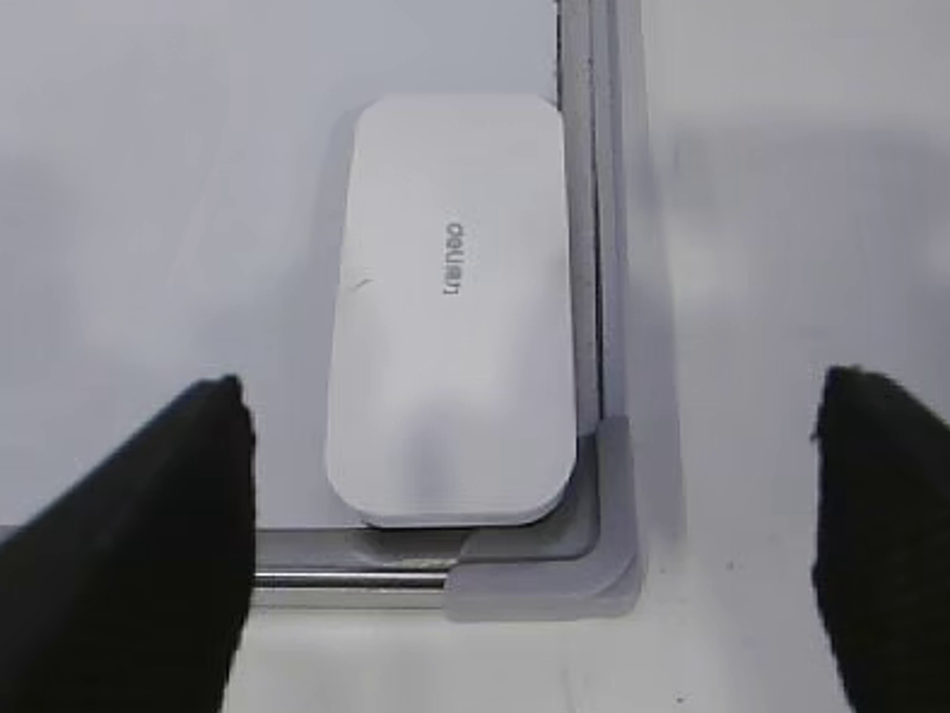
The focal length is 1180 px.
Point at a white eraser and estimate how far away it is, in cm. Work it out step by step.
Location: (454, 304)
Edge pixels: (333, 311), (572, 311)
Apparent size = 572 - 333 = 239 px
Physical size: about 6.2 cm
Depth = focal length * physical size / apparent size = 1180 * 6.2 / 239 = 30.6 cm
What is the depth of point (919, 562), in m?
0.094
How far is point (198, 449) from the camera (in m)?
0.101
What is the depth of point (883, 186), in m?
0.367
